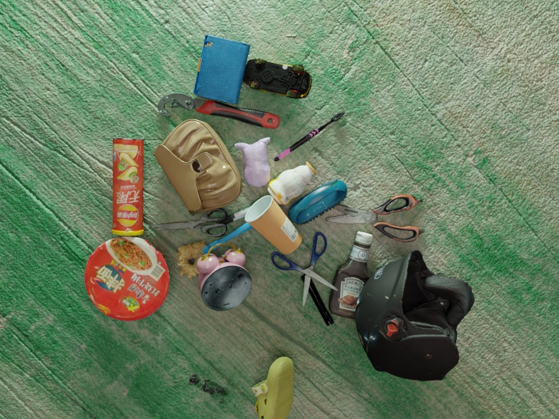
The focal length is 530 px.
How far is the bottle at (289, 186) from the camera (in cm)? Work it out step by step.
Edges: (273, 197), (313, 167)
Real size across the line of sight ~ 11.0 cm
Size in pixels = sqrt((313 - 273)**2 + (197 - 167)**2) = 50 px
Distance from the camera = focal length * real size / size in pixels = 530 * 11.0 / 50 = 116.6 cm
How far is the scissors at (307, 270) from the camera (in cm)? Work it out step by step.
Edges: (277, 251), (302, 306)
Real size across the line of sight ~ 13.6 cm
Size in pixels = sqrt((302 - 277)**2 + (306 - 251)**2) = 60 px
Distance from the camera = focal length * real size / size in pixels = 530 * 13.6 / 60 = 120.1 cm
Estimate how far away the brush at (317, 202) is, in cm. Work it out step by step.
Edges: (290, 219), (345, 184)
Real size across the line of sight ~ 14.5 cm
Size in pixels = sqrt((345 - 290)**2 + (219 - 184)**2) = 65 px
Distance from the camera = focal length * real size / size in pixels = 530 * 14.5 / 65 = 118.2 cm
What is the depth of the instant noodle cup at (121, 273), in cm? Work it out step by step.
Edges: (84, 278), (169, 278)
Real size across the line of sight ~ 19.5 cm
Size in pixels = 169 - 84 = 85 px
Distance from the camera = focal length * real size / size in pixels = 530 * 19.5 / 85 = 121.6 cm
